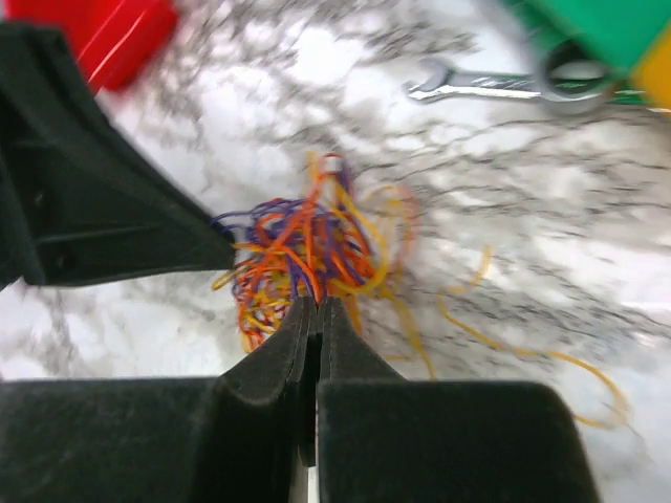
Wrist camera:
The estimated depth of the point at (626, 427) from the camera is 6 in.
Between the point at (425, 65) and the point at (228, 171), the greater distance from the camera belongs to the point at (228, 171).
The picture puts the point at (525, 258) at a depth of 7 in.
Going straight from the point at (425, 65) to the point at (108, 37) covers 11 in.
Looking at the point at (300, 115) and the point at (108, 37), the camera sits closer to the point at (300, 115).
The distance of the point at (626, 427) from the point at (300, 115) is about 9 in.
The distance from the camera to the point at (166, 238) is 7 in.
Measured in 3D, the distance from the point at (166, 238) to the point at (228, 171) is 5 in.
